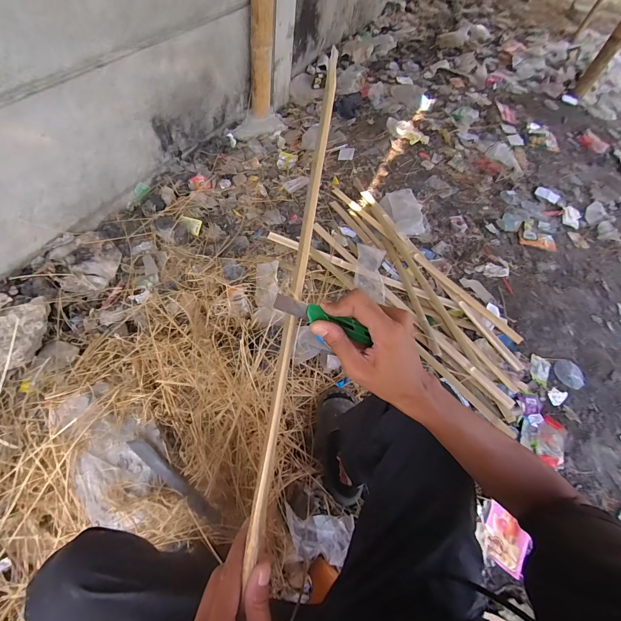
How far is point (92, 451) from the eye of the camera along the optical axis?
2.215ft

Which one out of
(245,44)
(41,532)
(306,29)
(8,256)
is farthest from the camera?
(306,29)

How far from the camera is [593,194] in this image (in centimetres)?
150.0

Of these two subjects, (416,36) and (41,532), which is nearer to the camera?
(41,532)

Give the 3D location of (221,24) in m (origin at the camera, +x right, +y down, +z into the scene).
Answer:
(-0.346, -1.102, 1.197)

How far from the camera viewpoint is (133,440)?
0.705 m

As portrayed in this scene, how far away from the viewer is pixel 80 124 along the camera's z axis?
0.905 m

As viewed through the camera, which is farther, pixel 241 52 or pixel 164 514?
pixel 241 52

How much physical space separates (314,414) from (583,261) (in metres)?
1.193

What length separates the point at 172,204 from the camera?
1213mm

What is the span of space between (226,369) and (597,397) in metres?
1.100

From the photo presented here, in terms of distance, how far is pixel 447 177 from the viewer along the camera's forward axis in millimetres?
1490

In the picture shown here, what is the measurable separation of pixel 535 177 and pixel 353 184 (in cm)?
84.6

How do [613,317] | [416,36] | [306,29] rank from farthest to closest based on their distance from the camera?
[416,36], [306,29], [613,317]

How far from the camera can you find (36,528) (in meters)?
0.625

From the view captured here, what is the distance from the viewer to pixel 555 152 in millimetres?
1640

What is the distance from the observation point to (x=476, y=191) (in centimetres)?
143.3

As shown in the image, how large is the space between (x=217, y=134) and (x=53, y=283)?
0.962 meters

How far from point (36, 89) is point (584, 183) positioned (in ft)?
6.950

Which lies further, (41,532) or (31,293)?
(31,293)

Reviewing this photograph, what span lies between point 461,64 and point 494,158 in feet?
2.814

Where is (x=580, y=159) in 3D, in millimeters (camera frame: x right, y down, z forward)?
(1339, -754, 1654)

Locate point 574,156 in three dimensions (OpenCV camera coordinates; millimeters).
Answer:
(1332, -782, 1682)
